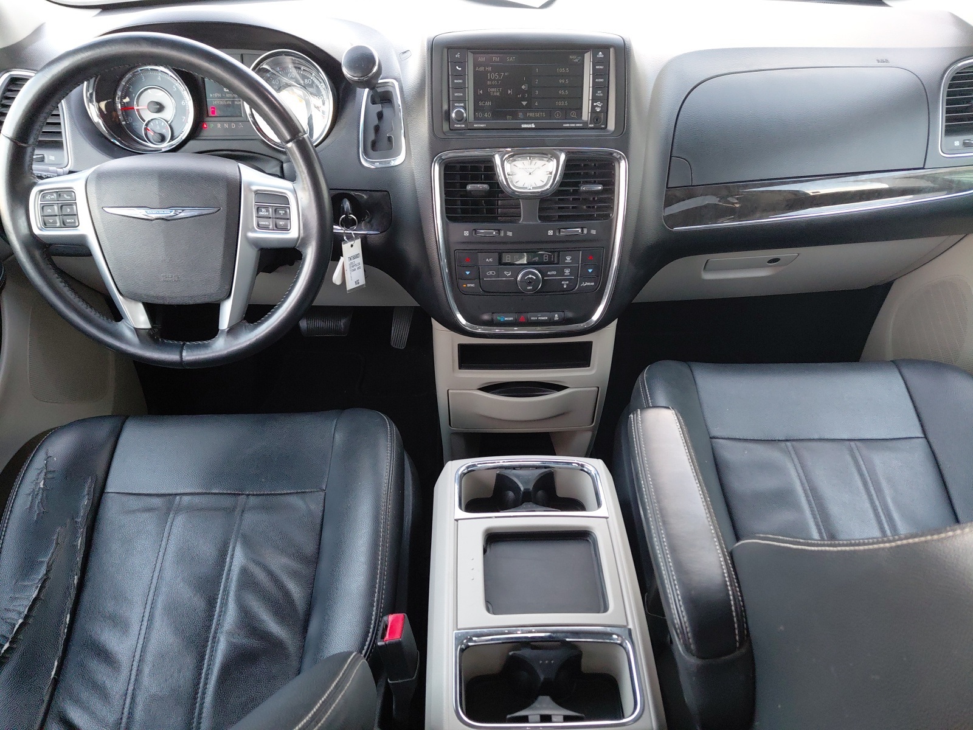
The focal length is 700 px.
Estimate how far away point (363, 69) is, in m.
0.830
